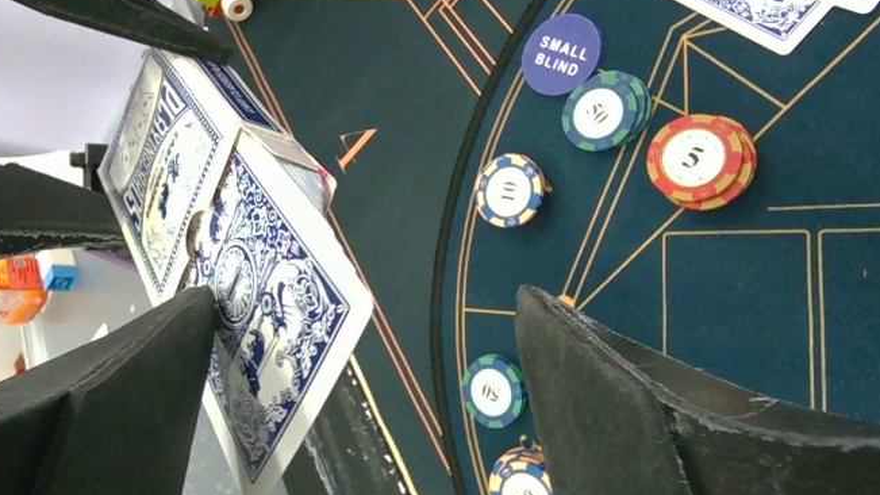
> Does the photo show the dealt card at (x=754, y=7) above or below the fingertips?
above
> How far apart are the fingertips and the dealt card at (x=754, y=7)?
about 10.0 inches
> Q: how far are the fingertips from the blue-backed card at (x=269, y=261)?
about 1.3 inches
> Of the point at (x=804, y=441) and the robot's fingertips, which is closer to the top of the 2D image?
the robot's fingertips
